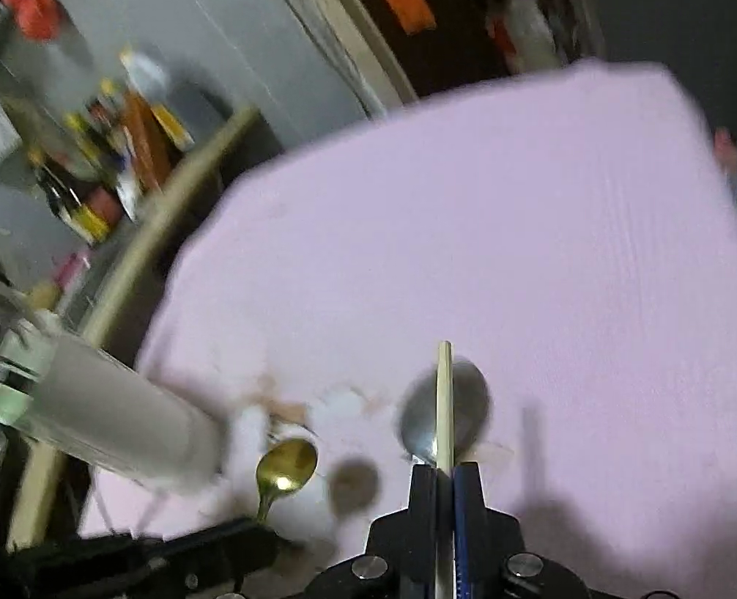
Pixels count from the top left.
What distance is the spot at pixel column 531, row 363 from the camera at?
18.2 cm
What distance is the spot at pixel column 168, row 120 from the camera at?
71.0 cm
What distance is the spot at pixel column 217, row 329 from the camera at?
33.0 cm
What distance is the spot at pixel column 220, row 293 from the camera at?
35.3 cm
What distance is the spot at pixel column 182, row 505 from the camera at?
24.9 cm
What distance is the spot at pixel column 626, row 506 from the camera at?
12.5 cm
